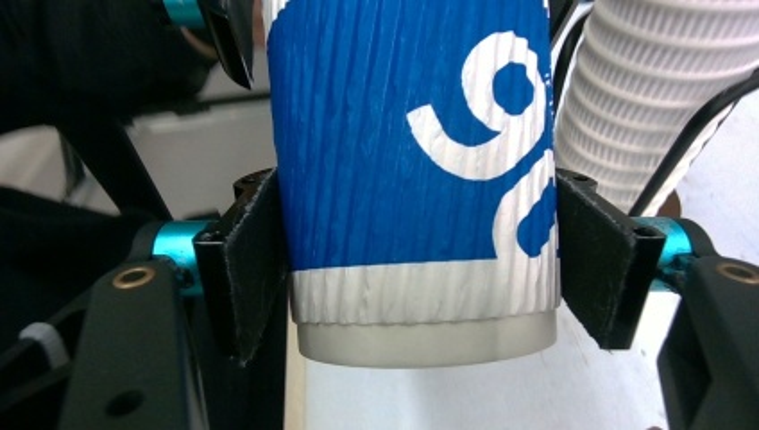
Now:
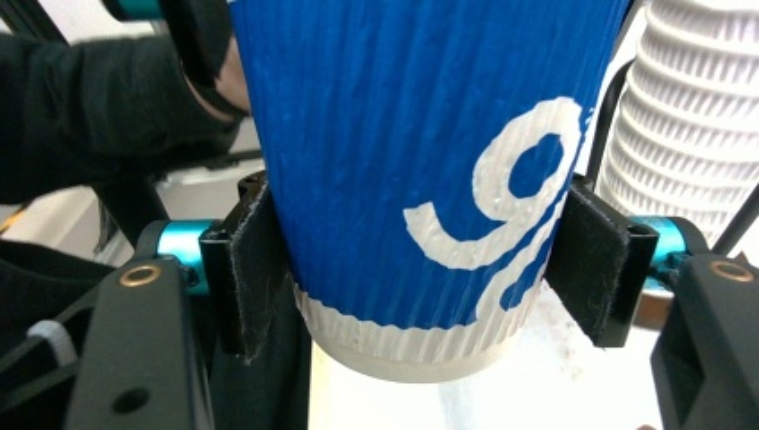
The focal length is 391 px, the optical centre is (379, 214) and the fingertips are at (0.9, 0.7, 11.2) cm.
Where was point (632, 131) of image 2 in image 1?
[589, 81]
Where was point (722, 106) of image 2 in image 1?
[668, 58]
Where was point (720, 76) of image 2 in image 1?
[670, 29]
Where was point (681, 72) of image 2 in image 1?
[634, 25]
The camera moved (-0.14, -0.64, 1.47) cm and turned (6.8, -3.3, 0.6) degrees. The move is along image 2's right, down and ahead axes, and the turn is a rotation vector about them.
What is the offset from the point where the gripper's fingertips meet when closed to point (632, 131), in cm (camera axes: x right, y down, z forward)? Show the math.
Match in image 1: (589, 81)
Lens distortion: small
With the camera's turn undone = (589, 81) rotated by (-6.8, 3.3, -0.6) degrees = (610, 125)
Shift in x = 610 − 632 = -22 px
Pixels from centre = 610 − 379 = 231 px
Depth = (focal length × move right − pixels from centre × move ahead) / shift = (391 × (-0.14) − 231 × 1.47) / (-22) = (-54.74 − 339.57) / (-22) = -394.31 / (-22) = 17.9 cm
Right of the camera ≈ 11.7 cm
Down from the camera ≈ -3.8 cm
From the fingertips = (right, down, depth) − fingertips = (11.7, -3.8, 17.9) − (0.9, 0.7, 11.2) = (10.8, -4.5, 6.7) cm
If I closed now, would that point be between the fingertips? no
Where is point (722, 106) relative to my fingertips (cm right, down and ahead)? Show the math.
Match in image 1: (668, 58)
Lens distortion: small
With the camera's turn undone = (668, 58) rotated by (-6.8, 3.3, -0.6) degrees = (690, 101)
Shift in x = 690 − 722 = -32 px
Pixels from centre = 690 − 379 = 311 px
Depth = (focal length × move right − pixels from centre × move ahead) / shift = (391 × (-0.14) − 311 × 1.47) / (-32) = (-54.74 − 457.17) / (-32) = -511.91 / (-32) = 16.0 cm
Right of the camera ≈ 14.2 cm
Down from the camera ≈ -4.5 cm
From the fingertips = (right, down, depth) − fingertips = (14.2, -4.5, 16.0) − (0.9, 0.7, 11.2) = (13.3, -5.2, 4.8) cm
If I closed now, would that point be between the fingertips? no
